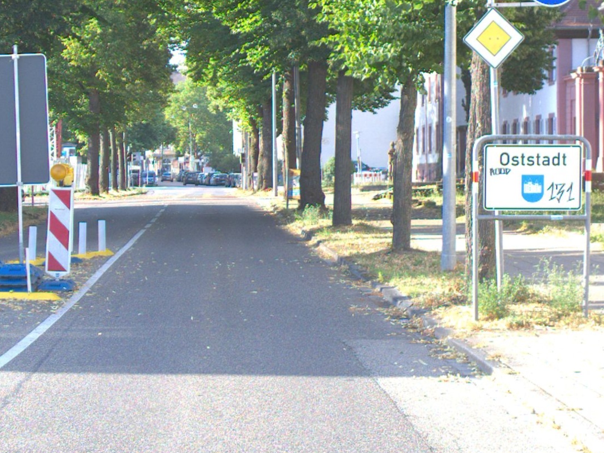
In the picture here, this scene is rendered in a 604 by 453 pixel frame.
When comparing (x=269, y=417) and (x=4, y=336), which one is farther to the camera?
(x=4, y=336)

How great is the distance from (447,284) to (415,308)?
2434mm

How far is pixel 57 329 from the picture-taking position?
17977mm

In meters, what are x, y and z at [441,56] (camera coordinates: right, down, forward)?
(2.14, -2.59, 29.27)

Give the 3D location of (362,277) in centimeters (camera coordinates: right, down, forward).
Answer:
(83, 69, 2621)

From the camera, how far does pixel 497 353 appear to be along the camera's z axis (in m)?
15.4

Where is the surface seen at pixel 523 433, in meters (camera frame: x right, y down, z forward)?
(1.34, 1.24, 11.63)

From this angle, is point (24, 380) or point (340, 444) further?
point (24, 380)

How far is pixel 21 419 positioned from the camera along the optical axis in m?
11.8

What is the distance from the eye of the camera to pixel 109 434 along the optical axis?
11.2 meters

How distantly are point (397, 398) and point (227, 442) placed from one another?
2.50 m

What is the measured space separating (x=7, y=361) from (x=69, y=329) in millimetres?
2755

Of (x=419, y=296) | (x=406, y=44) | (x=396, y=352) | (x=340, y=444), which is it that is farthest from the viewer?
(x=406, y=44)

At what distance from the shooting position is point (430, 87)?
29897 millimetres

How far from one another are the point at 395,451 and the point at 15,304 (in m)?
10.7

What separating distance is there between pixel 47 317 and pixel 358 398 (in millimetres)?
6961

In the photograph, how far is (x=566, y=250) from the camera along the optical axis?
2993 centimetres

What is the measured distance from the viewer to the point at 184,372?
576 inches

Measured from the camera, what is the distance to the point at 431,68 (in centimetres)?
2931

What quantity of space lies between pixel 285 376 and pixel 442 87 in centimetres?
1517

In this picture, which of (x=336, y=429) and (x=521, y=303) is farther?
(x=521, y=303)

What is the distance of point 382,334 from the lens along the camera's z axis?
58.7 feet

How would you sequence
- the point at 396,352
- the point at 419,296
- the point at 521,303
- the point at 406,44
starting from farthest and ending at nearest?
the point at 406,44
the point at 419,296
the point at 521,303
the point at 396,352
